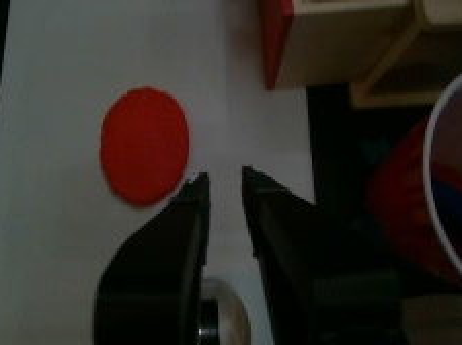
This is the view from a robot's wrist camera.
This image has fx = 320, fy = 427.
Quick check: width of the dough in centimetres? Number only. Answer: 6.6
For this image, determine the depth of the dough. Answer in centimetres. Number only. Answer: 23.8
